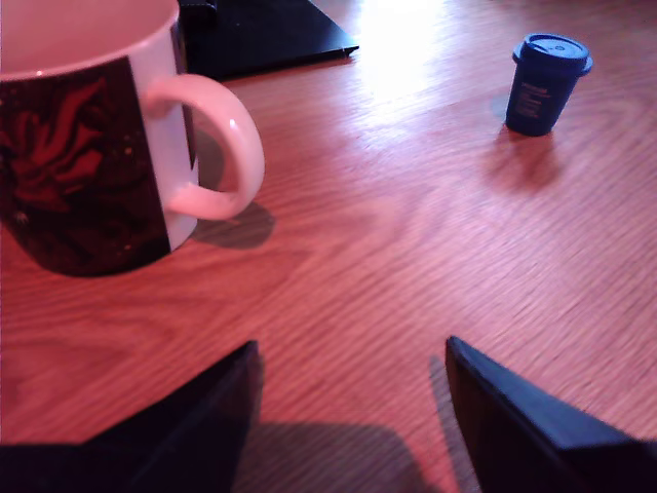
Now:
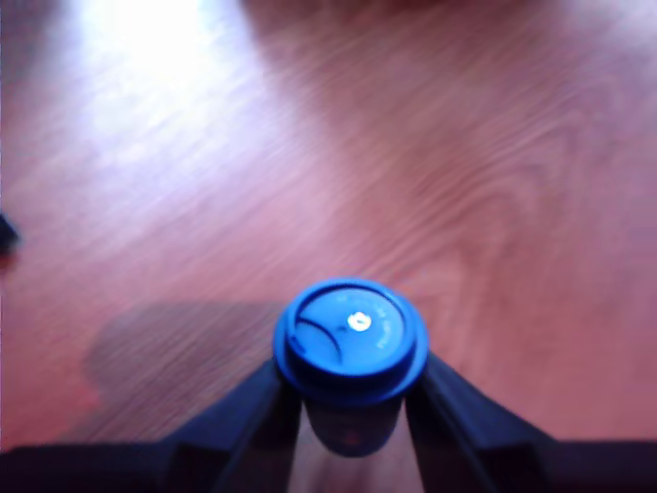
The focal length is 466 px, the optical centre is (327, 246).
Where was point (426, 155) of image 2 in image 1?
[614, 58]
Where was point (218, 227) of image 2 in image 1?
[469, 66]
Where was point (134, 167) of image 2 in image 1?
[417, 40]
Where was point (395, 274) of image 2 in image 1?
[589, 99]
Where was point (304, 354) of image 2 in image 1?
moved
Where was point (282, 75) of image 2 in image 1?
[510, 16]
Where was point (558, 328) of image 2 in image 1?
out of view
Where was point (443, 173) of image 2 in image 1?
[627, 66]
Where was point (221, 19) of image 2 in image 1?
out of view
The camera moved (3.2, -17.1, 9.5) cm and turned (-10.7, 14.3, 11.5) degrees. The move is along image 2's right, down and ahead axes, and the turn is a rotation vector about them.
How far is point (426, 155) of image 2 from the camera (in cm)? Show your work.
In image 1: (614, 58)
Lens distortion: small
Corrected for the turn = (614, 58) rotated by (10.7, -14.3, -11.5) degrees = (444, -69)
Disparity in y = -69 - 155 = -224 px
Pixels from centre = -69 - 246 = -315 px
Depth = (focal length × move down - pixels from centre × move ahead) / disparity = (466 × (-17.1) - (-315) × 9.5) / (-224) = (-7968.6 - (-2992.5)) / (-224) = -4976.1 / (-224) = 22.2 cm
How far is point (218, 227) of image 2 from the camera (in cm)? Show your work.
In image 1: (469, 66)
Lens distortion: small
Corrected for the turn = (469, 66) rotated by (10.7, -14.3, -11.5) degrees = (307, -49)
Disparity in y = -49 - 227 = -276 px
Pixels from centre = -49 - 246 = -295 px
Depth = (focal length × move down - pixels from centre × move ahead) / disparity = (466 × (-17.1) - (-295) × 9.5) / (-276) = (-7968.6 - (-2802.5)) / (-276) = -5166.1 / (-276) = 18.7 cm
